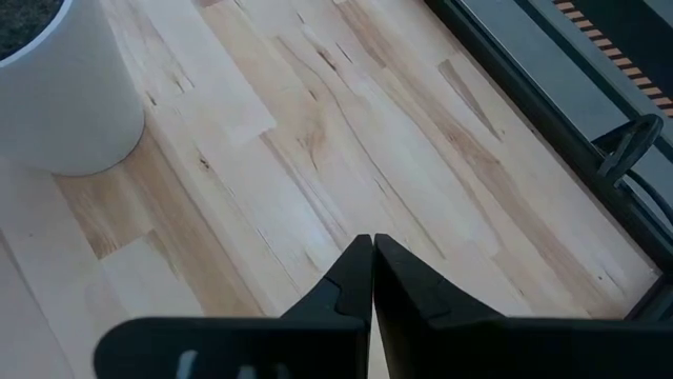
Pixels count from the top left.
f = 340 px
Q1. What's the camera's distance to pixel (459, 42)?
A1. 15.2 in.

Q2. What's the camera's distance to the white pot at (62, 95)?
A2. 7.1 in.

Q3. What's the camera's distance to pixel (604, 165)?
A3. 12.9 in.

Q4. What's the camera's distance to pixel (388, 244)?
A4. 3.7 in.

Q5. What's the camera's distance to pixel (233, 20)?
A5. 13.6 in.

Q6. What's the camera's distance to pixel (637, 200)?
A6. 12.8 in.

